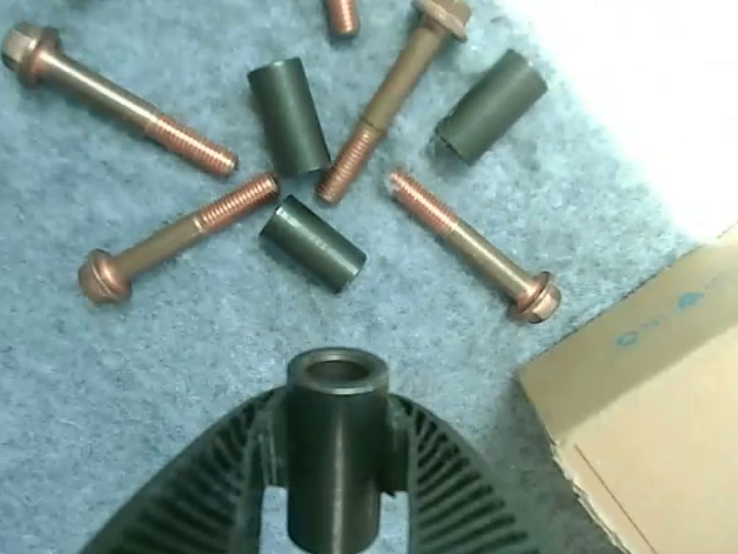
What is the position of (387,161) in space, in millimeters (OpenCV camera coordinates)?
(6, -39, 213)

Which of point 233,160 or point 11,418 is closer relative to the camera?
point 233,160

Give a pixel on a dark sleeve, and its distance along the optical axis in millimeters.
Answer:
(336, 474), 112 millimeters

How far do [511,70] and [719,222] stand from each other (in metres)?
0.096

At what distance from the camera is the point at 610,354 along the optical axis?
0.202 meters

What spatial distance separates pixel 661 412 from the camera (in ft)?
0.791

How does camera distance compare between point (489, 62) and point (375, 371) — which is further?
point (489, 62)

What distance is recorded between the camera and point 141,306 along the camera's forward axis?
0.228m

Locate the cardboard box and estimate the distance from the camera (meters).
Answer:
(654, 416), 0.241 meters

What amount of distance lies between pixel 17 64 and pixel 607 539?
27.9 cm

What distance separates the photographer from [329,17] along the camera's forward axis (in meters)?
0.195

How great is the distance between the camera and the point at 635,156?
0.698 feet

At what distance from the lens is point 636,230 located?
0.221 meters

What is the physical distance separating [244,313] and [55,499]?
115mm

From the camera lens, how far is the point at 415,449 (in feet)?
0.350

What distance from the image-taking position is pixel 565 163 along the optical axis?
21.3 centimetres

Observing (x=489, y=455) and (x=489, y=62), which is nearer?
(x=489, y=62)

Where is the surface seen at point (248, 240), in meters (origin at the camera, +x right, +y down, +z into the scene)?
(-0.043, -0.013, 0.221)

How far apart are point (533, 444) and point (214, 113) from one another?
0.172 metres
